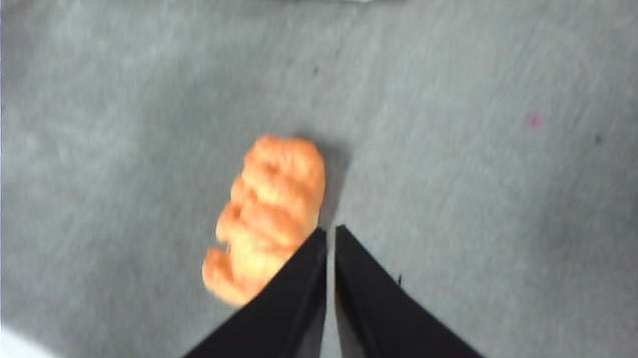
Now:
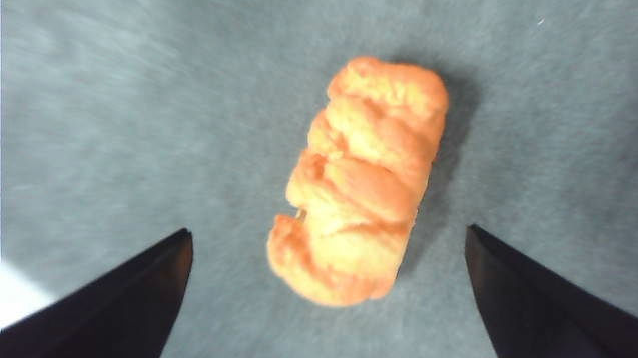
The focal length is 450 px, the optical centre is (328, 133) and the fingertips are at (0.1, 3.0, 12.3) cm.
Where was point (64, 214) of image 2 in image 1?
[47, 275]
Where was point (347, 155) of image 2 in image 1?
[255, 201]
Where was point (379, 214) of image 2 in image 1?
[276, 238]
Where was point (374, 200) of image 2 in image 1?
[273, 229]
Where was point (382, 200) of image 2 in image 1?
[278, 229]
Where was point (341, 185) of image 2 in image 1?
[251, 222]
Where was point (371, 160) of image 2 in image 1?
[271, 203]
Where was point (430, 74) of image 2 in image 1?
[309, 144]
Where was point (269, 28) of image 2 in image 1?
[207, 122]
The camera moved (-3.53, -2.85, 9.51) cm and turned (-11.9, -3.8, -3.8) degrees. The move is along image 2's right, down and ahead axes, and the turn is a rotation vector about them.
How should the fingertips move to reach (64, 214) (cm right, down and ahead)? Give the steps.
Match in image 1: (47, 275)
Lens distortion: small
With the camera's turn undone = (47, 275) rotated by (11.9, 3.8, 3.8) degrees = (91, 158)
Parallax in y = 158 - 214 = -56 px
Pixels from centre = 158 - 133 = 25 px
Depth = (focal length × move down - pixels from centre × move ahead) / parallax = (450 × (-2.85) - 25 × 9.51) / (-56) = (-1282.5 - 237.75) / (-56) = -1520.25 / (-56) = 27.1 cm
Right of the camera ≈ -15.7 cm
Down from the camera ≈ 4.8 cm
Offset = (right, down, depth) - fingertips = (-15.7, 4.8, 27.1) - (0.1, 3.0, 12.3) = (-15.8, 1.8, 14.8) cm
Between the fingers? no
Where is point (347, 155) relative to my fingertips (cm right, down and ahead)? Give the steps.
Match in image 1: (255, 201)
Lens distortion: small
With the camera's turn undone = (255, 201) rotated by (11.9, 3.8, 3.8) degrees = (285, 103)
Parallax in x = 285 - 347 = -62 px
Pixels from centre = 285 - 328 = -43 px
Depth = (focal length × move right - pixels from centre × move ahead) / parallax = (450 × (-3.53) - (-43) × 9.51) / (-62) = (-1588.5 - (-408.93)) / (-62) = -1179.57 / (-62) = 19.0 cm
Right of the camera = (x - centre x) × depth / focal length = (347 - 328) × 19.0 / 450 = 0.8 cm
Down from the camera = (y - centre y) × depth / focal length = (155 - 133) × 19.0 / 450 = 0.9 cm
Offset = (right, down, depth) - fingertips = (0.8, 0.9, 19.0) - (0.1, 3.0, 12.3) = (0.7, -2.1, 6.7) cm
Between the fingers? no
